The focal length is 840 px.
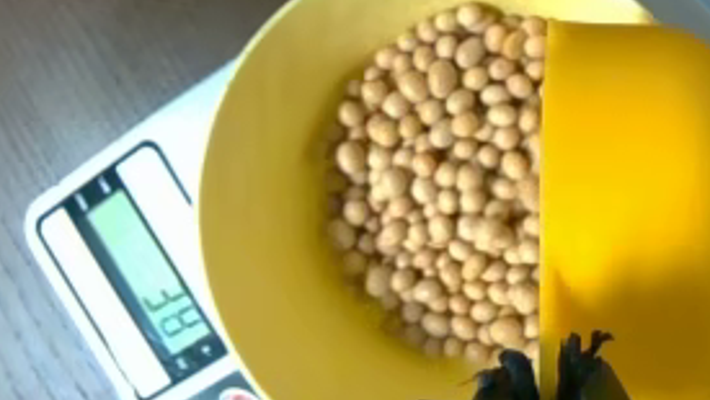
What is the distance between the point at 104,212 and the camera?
279mm

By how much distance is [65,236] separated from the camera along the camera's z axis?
0.940 feet

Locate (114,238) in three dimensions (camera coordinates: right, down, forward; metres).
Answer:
(-0.072, 0.011, 0.280)

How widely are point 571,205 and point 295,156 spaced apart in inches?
4.50

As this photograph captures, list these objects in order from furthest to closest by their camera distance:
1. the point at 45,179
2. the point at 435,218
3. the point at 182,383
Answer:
the point at 45,179
the point at 182,383
the point at 435,218

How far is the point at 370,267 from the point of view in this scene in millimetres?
225

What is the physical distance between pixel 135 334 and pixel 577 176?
0.204m

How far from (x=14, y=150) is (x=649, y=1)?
21.7 cm

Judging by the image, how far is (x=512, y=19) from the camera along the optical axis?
7.87 inches

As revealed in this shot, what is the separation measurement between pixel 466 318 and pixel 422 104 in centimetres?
5.7

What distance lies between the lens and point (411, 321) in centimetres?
22.6

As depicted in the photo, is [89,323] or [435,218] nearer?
[435,218]

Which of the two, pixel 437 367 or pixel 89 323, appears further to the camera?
pixel 89 323

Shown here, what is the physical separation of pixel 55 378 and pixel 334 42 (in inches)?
6.97

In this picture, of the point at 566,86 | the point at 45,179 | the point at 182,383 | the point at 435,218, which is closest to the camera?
the point at 566,86

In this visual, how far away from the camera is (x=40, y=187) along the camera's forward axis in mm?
306

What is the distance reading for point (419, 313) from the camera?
225 mm

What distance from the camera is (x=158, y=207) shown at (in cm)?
27.1

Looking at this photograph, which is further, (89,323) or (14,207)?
(14,207)

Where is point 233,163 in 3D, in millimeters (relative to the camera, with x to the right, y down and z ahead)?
(-26, -9, 201)

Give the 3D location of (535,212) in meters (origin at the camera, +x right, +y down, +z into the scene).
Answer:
(0.046, 0.003, 0.207)

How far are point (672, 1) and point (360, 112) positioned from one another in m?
0.085

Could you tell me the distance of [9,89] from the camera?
304 mm
